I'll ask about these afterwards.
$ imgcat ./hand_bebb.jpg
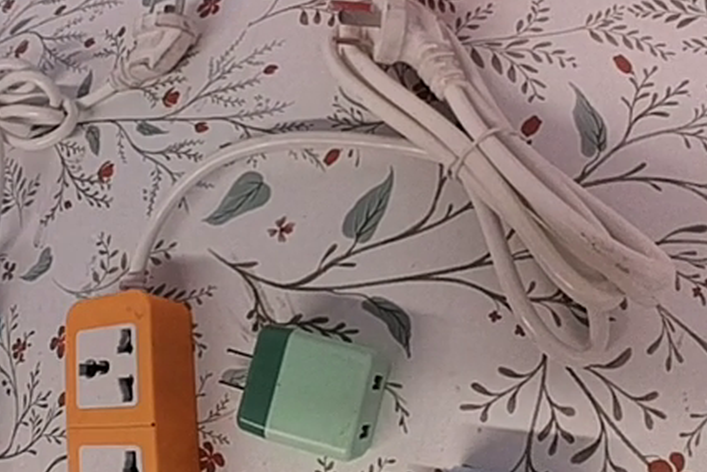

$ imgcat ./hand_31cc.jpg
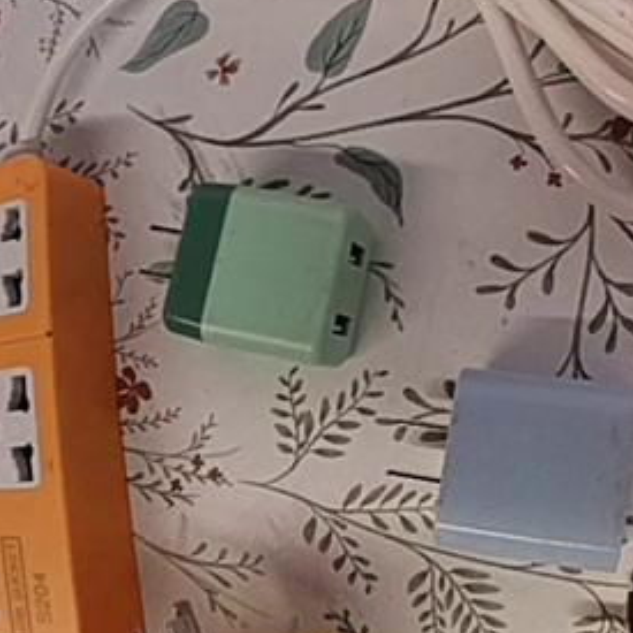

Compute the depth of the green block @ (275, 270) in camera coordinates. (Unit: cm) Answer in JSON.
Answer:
{"result_cm": 18.9}
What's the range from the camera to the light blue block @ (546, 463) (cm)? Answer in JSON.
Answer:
{"result_cm": 15.4}
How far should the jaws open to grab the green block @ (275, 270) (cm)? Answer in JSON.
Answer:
{"result_cm": 4.9}
